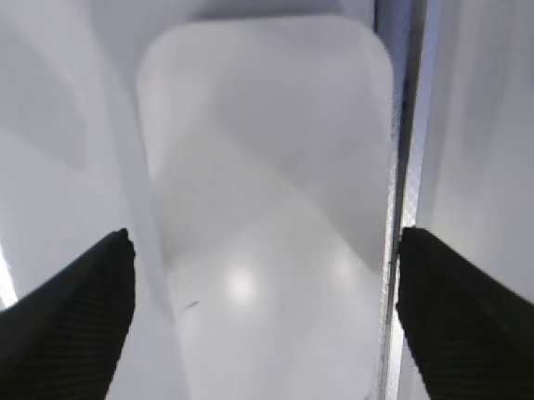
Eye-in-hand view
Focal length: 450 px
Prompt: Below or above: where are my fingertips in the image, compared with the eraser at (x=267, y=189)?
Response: below

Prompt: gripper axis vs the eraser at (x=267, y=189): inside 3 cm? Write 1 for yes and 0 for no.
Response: 1

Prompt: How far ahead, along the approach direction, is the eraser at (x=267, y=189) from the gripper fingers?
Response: 0.014 m

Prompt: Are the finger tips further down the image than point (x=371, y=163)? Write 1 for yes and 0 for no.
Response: 1

